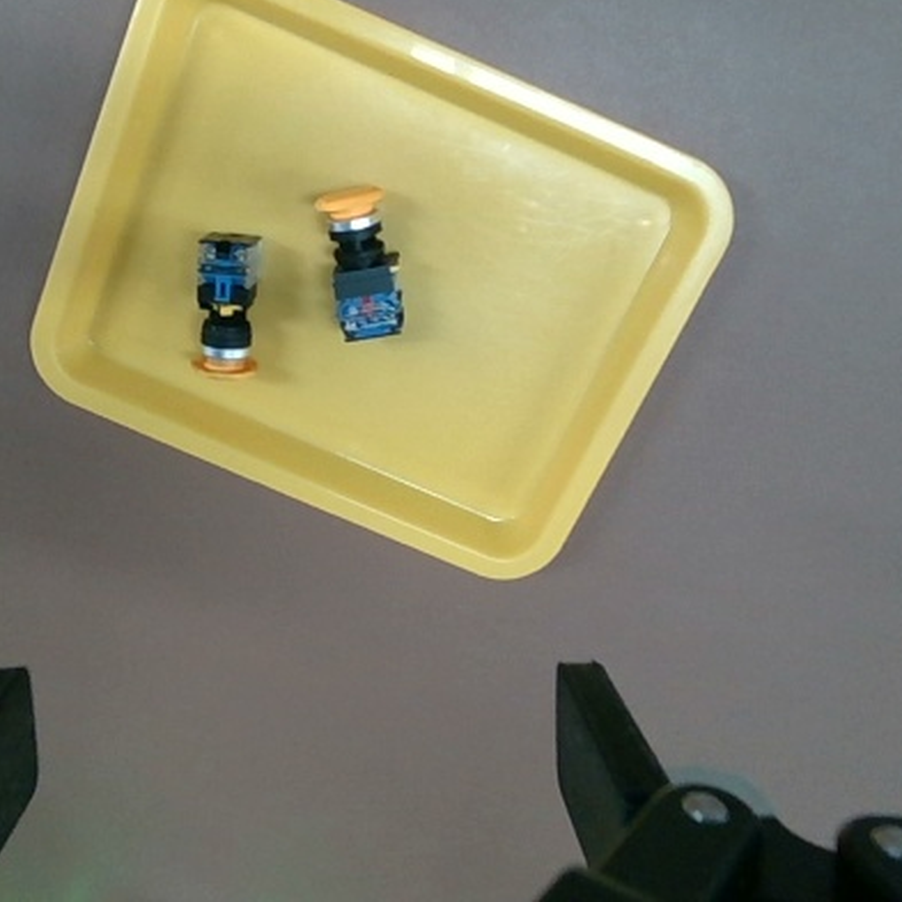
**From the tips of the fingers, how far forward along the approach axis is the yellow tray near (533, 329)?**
about 351 millimetres

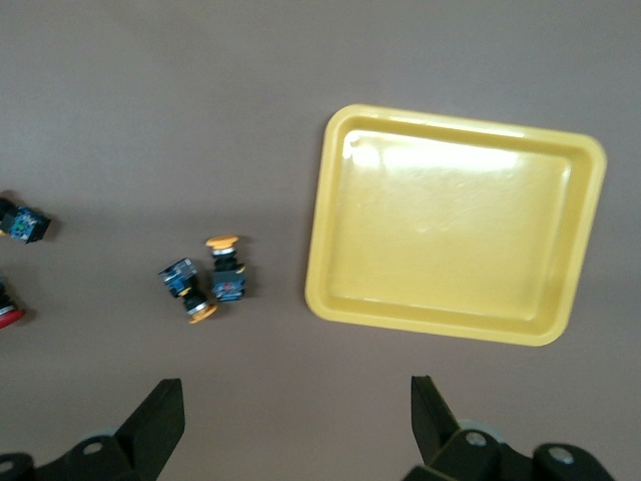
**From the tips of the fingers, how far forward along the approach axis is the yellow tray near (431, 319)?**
about 321 millimetres

